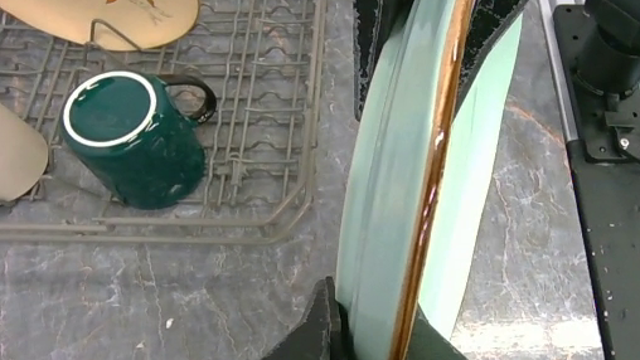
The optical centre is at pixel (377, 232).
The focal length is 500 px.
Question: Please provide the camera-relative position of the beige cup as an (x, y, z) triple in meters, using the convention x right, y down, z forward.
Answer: -0.307, -0.065, 0.406

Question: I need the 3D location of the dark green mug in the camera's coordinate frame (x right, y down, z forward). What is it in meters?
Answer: -0.186, -0.076, 0.362

